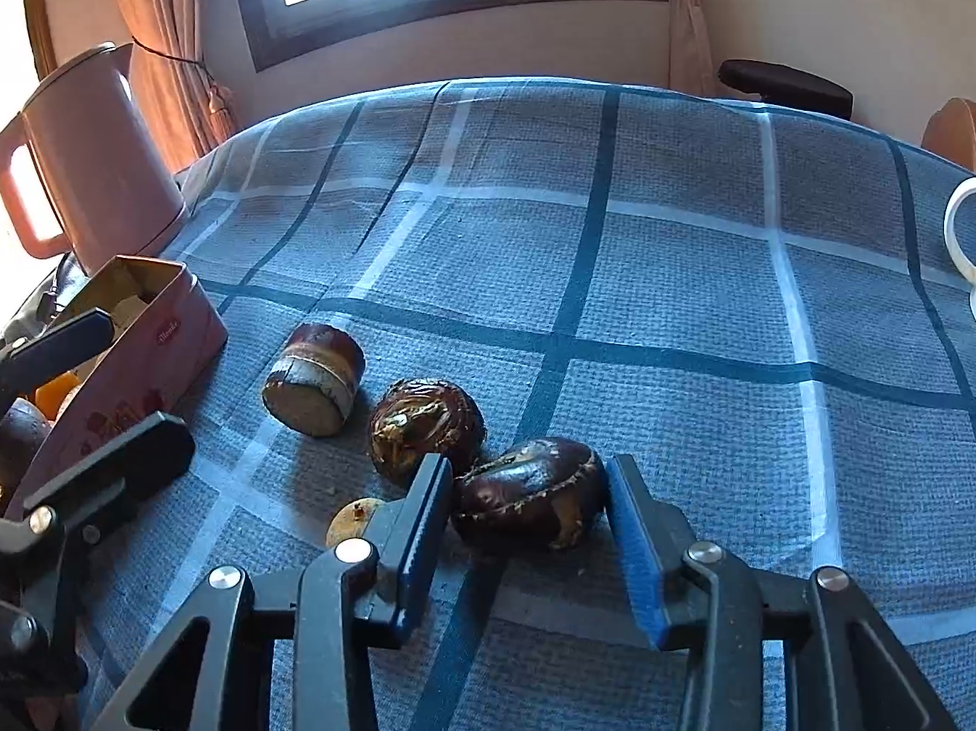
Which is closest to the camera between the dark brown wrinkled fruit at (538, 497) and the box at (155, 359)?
The dark brown wrinkled fruit.
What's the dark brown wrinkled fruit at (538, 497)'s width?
Approx. 38 millimeters.
